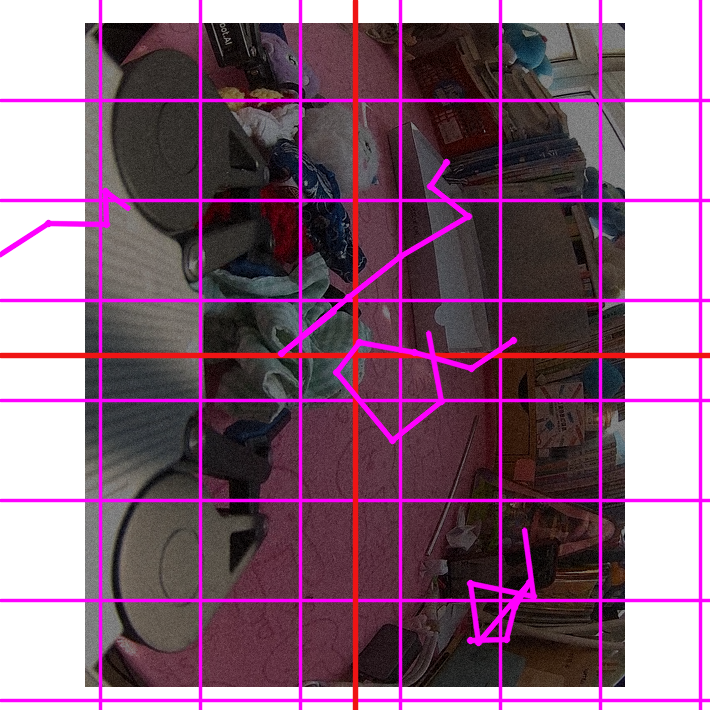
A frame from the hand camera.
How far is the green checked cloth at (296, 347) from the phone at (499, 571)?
406 mm
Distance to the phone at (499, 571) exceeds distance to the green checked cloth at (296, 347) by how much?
188 mm
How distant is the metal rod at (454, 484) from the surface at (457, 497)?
32 mm
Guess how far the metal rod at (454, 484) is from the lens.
373 mm
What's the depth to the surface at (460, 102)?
501 mm
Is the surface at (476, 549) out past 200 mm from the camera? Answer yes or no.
yes
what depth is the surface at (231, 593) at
123 mm
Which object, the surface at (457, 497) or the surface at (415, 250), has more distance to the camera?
the surface at (457, 497)
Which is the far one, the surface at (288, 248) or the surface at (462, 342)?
the surface at (462, 342)
